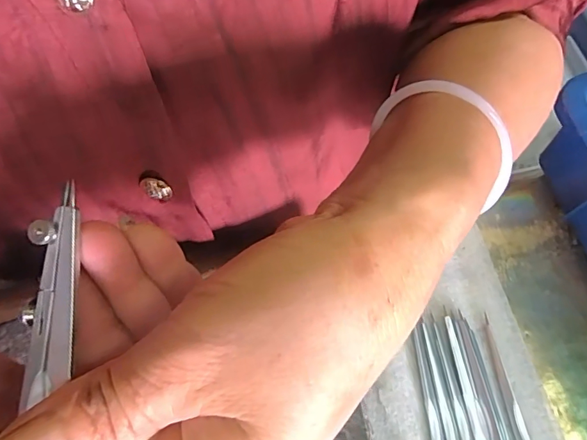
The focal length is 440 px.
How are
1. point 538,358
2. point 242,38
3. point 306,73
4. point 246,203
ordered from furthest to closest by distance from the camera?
point 538,358 → point 246,203 → point 306,73 → point 242,38

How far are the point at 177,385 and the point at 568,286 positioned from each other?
0.28 metres

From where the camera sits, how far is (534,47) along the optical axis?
20.1 centimetres

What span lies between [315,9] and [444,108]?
0.217 ft

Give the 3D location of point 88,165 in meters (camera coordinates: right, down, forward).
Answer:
(-0.084, -0.023, 0.188)

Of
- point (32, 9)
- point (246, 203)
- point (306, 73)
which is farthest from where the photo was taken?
point (246, 203)

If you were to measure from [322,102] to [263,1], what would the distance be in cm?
6.6

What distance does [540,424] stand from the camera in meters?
0.25

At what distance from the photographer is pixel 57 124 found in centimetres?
17.5

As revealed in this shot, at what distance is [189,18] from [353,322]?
13.0cm

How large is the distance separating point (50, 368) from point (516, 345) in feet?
0.84

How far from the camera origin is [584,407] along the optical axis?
258mm

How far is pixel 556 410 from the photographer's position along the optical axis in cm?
25.8

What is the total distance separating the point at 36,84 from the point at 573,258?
32.1 cm

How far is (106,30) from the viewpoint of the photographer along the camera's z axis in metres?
0.16

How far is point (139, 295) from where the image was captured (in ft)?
0.45

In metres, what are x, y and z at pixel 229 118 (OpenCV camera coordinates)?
(-0.027, -0.044, 0.191)

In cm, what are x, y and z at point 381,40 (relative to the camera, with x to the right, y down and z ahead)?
(4.5, -9.0, 21.4)

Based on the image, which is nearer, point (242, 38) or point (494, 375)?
point (242, 38)

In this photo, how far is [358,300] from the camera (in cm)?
10.8

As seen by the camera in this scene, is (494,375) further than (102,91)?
Yes

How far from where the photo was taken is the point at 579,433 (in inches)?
9.96

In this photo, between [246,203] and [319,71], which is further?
[246,203]
